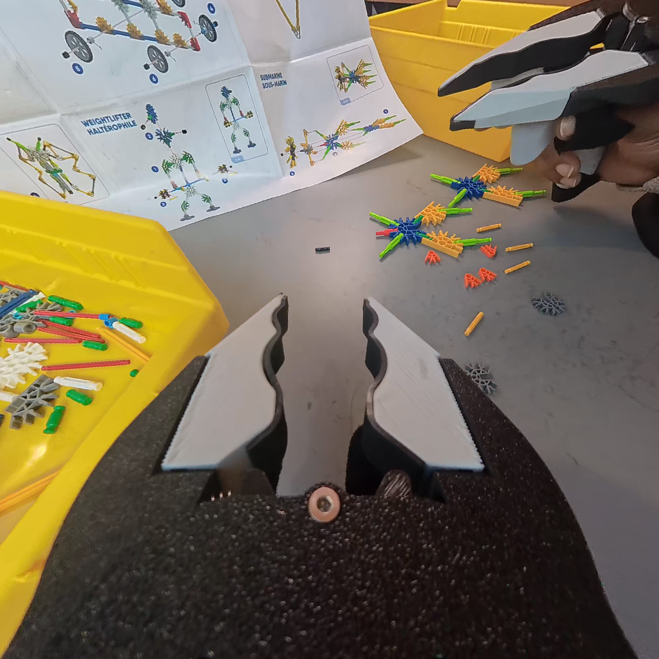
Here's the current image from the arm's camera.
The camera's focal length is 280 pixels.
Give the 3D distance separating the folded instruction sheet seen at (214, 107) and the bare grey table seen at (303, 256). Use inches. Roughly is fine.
8 in

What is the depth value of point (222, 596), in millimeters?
41 mm

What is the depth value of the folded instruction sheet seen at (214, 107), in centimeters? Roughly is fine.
30 cm

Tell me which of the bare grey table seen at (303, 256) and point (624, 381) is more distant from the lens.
The bare grey table seen at (303, 256)

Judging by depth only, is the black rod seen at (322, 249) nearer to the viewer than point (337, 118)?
Yes

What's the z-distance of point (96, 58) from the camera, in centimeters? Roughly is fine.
24 cm

